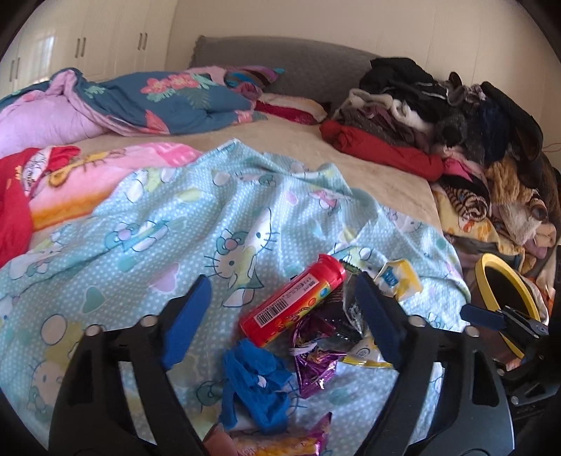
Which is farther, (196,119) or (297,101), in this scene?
(297,101)

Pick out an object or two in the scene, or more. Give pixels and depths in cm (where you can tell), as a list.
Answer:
- crumpled blue glove (256, 386): 10.6 cm
- purple foil wrapper (314, 358): 14.5 cm
- red candy tube (295, 302): 15.6 cm
- Hello Kitty blanket (147, 225): 21.9 cm
- yellow-rimmed bin (505, 302)
- beige mattress (316, 151): 68.0 cm

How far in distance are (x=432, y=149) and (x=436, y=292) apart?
0.83 metres

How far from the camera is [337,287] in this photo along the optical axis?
0.569 feet

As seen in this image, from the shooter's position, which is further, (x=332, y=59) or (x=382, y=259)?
(x=332, y=59)

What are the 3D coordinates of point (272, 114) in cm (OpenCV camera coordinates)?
(-4.4, -61.8, 111.9)

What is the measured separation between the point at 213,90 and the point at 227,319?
2.624ft

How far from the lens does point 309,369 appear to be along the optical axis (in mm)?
137

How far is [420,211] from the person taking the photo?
464 millimetres

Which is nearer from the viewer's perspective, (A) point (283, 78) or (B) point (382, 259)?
(B) point (382, 259)

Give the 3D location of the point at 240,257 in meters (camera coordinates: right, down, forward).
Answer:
(-0.040, 0.034, 0.213)

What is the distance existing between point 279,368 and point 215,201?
219 millimetres

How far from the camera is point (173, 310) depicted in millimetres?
79

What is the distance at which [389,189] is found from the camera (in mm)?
544

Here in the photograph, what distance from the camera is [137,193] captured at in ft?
0.84

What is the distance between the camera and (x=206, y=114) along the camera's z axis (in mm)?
666

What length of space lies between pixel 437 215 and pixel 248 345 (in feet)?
1.95

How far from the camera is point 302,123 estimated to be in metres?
1.04
